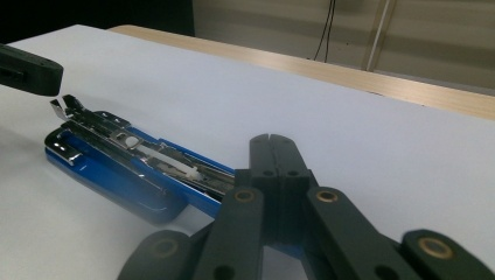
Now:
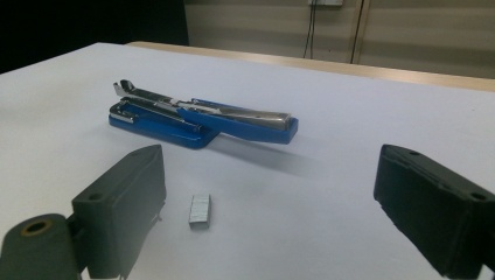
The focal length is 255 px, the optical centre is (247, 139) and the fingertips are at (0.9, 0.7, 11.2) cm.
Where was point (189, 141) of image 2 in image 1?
[149, 212]
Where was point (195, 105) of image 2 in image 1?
[161, 154]
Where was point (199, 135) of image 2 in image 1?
[163, 203]
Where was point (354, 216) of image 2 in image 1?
out of view
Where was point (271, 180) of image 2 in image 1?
out of view
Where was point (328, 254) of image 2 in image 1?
out of view
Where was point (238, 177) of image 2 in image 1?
out of view
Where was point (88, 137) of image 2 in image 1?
[9, 177]
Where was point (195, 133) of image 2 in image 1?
[159, 198]
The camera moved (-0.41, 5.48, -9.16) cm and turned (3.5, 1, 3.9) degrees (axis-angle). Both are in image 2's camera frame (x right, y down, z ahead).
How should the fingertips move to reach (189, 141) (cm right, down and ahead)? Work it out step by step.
Same point in image 1: (149, 212)
Lens distortion: small
Without the rotation = (149, 212) rotated by (-3.5, -1, -3.9) degrees = (148, 237)
Shift in y = 237 - 141 = 96 px
Pixels from centre = 237 - 139 = 98 px
Depth = (focal length × move down - pixels from centre × move ahead) / shift = (255 × 5.48 - 98 × (-9.16)) / 96 = (1397.4 - (-897.68)) / 96 = 2295.08 / 96 = 23.9 cm
Right of the camera = (x - centre x) × depth / focal length = (189 - 247) × 23.9 / 255 = -5.4 cm
Down from the camera = (y - centre y) × depth / focal length = (141 - 139) × 23.9 / 255 = 0.2 cm
From the fingertips = (right, down, depth) - fingertips = (-5.4, 0.2, 23.9) - (0.9, 0.7, 11.2) = (-6.3, -0.5, 12.7) cm
Would the fingertips close on that exact spot? no
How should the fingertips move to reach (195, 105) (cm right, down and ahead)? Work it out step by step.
Same point in image 1: (161, 154)
Lens distortion: small
Without the rotation = (161, 154) rotated by (-3.5, -1, -3.9) degrees = (157, 176)
Shift in y = 176 - 105 = 71 px
Pixels from centre = 176 - 139 = 37 px
Depth = (focal length × move down - pixels from centre × move ahead) / shift = (255 × 5.48 - 37 × (-9.16)) / 71 = (1397.4 - (-338.92)) / 71 = 1736.32 / 71 = 24.5 cm
Right of the camera = (x - centre x) × depth / focal length = (195 - 247) × 24.5 / 255 = -5.0 cm
Down from the camera = (y - centre y) × depth / focal length = (105 - 139) × 24.5 / 255 = -3.3 cm
From the fingertips = (right, down, depth) - fingertips = (-5.0, -3.3, 24.5) - (0.9, 0.7, 11.2) = (-5.9, -4.0, 13.3) cm
Would the fingertips close on that exact spot? no
